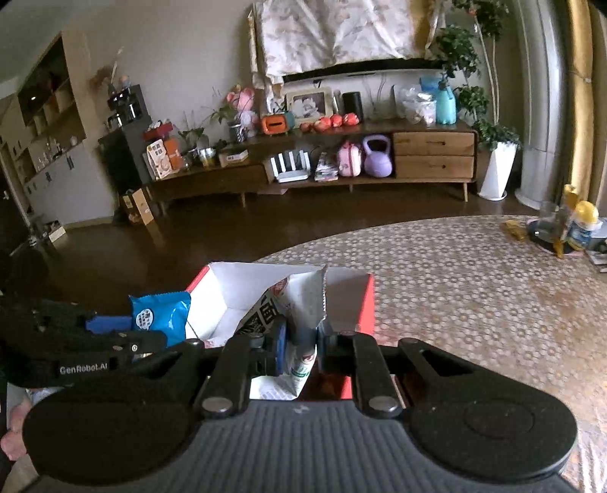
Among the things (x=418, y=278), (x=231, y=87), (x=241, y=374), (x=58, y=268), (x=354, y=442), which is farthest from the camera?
(x=58, y=268)

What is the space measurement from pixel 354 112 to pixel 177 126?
1.520 m

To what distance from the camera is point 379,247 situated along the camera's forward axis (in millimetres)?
596

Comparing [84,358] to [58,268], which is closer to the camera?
[84,358]

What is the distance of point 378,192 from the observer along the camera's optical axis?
1.850 metres

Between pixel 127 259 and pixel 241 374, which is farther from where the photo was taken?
pixel 127 259

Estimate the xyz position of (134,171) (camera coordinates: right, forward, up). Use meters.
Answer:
(-1.444, 2.101, 0.710)

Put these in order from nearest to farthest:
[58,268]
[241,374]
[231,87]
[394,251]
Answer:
1. [241,374]
2. [394,251]
3. [231,87]
4. [58,268]

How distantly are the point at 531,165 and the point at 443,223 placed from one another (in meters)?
1.381

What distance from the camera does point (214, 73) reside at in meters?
1.788

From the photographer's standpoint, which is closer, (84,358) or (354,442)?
(354,442)

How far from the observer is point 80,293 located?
5.388ft

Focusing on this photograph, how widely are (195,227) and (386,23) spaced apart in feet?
6.327

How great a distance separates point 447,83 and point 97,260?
114.71 inches

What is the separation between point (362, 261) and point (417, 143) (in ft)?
4.040

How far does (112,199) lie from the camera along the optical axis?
8.118 feet

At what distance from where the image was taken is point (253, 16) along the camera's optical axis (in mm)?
1399

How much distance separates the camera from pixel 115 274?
1.748m

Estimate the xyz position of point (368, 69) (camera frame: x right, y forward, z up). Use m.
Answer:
(0.438, 1.495, 1.165)

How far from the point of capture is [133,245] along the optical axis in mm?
2044

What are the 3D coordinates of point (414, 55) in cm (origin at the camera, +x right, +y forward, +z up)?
(69.9, 131.6, 120.5)

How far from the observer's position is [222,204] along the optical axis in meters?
2.235

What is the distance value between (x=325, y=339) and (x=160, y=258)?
1941mm
